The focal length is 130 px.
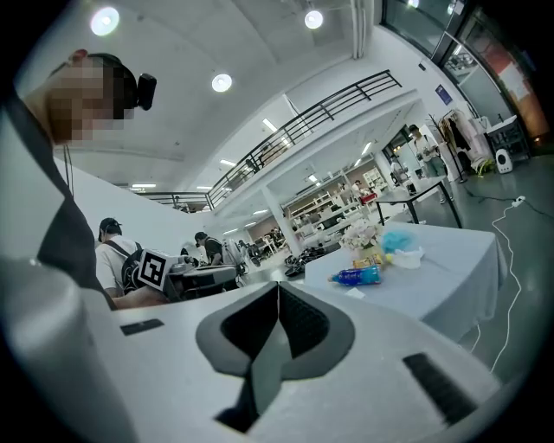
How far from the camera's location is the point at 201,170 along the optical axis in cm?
551.6

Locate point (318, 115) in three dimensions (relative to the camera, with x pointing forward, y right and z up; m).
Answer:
(3.135, 1.177, 2.957)

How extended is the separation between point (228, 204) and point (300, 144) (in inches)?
122.08

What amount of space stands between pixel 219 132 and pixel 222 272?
5488 mm

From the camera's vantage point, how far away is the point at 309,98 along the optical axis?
3.175 meters

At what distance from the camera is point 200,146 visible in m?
4.335

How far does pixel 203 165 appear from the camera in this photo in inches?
208.11

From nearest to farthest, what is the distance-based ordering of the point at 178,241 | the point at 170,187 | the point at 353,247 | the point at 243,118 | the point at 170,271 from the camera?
the point at 170,271 → the point at 353,247 → the point at 178,241 → the point at 243,118 → the point at 170,187

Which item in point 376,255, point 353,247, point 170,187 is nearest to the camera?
point 376,255

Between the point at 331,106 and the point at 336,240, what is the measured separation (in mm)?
3789

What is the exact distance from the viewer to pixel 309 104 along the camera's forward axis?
3226 millimetres

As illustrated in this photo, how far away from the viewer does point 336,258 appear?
0.761 meters

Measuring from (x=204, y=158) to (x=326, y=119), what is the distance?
4.945m

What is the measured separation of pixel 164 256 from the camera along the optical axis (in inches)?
7.35

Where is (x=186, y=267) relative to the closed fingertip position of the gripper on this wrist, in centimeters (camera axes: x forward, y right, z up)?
(12.9, -18.9, -5.5)

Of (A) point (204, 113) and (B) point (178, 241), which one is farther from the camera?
(A) point (204, 113)

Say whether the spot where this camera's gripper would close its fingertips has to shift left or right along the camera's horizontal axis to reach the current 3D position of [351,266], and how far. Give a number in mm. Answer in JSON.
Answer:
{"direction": "right", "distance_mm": 366}

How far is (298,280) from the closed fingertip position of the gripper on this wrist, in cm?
259.3

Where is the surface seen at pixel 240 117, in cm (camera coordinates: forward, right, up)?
(383.7, -133.9, 352.3)

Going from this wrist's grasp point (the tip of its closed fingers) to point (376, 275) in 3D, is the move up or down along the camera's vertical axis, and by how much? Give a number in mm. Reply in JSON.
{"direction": "down", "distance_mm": 142}

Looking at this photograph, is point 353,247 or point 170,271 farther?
point 353,247

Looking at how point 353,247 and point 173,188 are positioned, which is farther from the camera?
point 173,188

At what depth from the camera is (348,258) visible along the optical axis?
67.7 cm

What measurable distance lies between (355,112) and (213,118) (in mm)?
4321

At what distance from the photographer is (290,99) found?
11.192 ft

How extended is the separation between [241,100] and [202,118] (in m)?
1.408

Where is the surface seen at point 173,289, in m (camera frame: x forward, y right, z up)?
(0.176, -0.184, -0.127)
